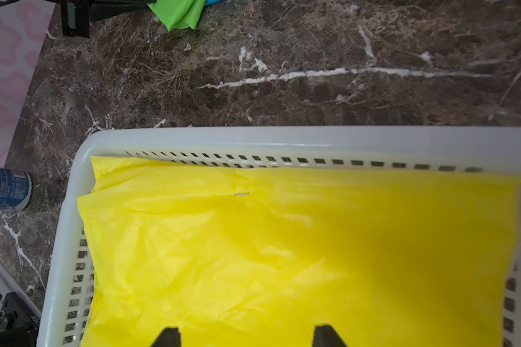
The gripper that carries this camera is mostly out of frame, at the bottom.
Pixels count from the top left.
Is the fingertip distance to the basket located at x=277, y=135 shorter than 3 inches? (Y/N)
N.

